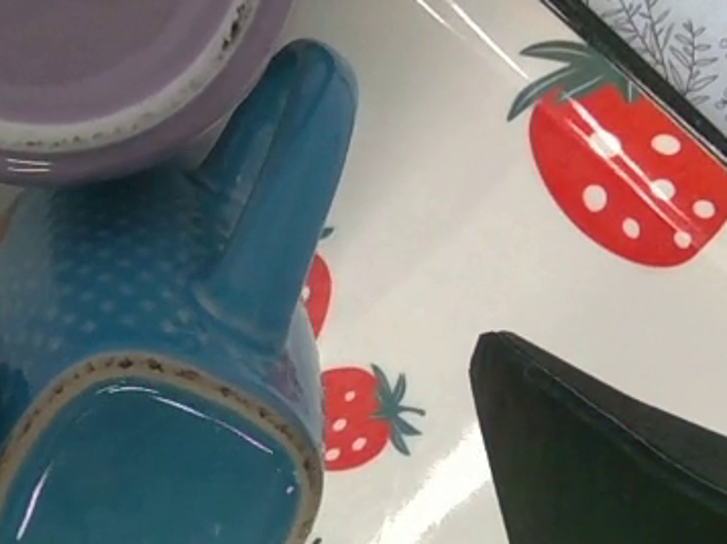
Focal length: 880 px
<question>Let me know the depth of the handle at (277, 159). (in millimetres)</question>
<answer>157 millimetres</answer>
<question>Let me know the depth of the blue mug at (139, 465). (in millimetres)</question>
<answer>126 millimetres</answer>
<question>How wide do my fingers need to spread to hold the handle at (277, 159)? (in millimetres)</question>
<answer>24 millimetres</answer>
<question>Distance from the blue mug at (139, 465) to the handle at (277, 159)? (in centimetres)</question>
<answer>6.0 centimetres</answer>
